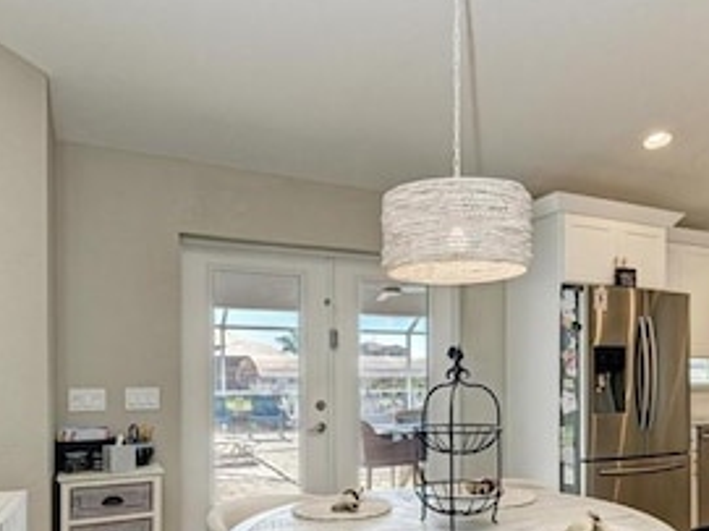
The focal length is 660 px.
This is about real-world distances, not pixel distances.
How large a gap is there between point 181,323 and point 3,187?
1.25 metres

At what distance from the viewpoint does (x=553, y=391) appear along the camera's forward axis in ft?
13.0

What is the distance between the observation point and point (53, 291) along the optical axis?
11.7 feet

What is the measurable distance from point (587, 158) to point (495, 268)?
8.05 feet

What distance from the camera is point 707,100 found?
354cm

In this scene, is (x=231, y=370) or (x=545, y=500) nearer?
(x=545, y=500)

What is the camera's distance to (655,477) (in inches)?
154

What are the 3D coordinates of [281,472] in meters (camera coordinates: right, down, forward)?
(-0.43, 1.28, 3.98)

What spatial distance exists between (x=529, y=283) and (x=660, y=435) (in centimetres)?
131

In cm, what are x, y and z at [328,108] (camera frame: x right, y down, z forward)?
(-10, -74, 351)

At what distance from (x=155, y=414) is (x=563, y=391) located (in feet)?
7.84

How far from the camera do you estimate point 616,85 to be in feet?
11.1

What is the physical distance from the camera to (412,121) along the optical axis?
3.64 m

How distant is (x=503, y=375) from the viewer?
14.7 ft

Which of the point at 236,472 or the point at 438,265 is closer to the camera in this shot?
the point at 438,265

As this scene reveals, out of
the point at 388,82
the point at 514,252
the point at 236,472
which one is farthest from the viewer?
the point at 236,472

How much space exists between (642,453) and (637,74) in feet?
7.36

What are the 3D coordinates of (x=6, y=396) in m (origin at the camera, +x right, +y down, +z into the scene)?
(-1.36, 0.55, 2.78)

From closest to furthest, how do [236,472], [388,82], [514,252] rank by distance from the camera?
1. [514,252]
2. [388,82]
3. [236,472]

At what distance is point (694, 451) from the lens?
14.2 feet

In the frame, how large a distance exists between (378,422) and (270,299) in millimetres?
1024

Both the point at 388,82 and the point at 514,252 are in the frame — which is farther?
the point at 388,82

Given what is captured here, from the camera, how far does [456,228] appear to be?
1718 mm
